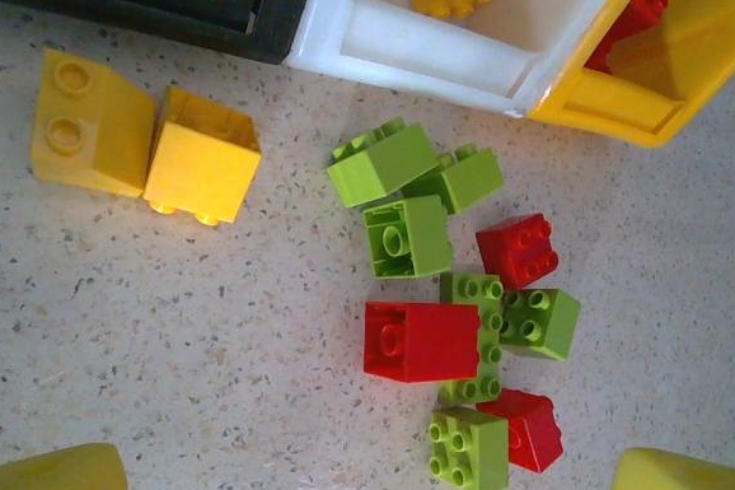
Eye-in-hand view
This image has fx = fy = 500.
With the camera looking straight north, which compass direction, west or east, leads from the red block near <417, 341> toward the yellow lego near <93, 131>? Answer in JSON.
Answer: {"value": "west"}
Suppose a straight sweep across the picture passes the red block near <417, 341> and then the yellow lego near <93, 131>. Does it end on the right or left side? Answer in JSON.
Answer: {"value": "left"}
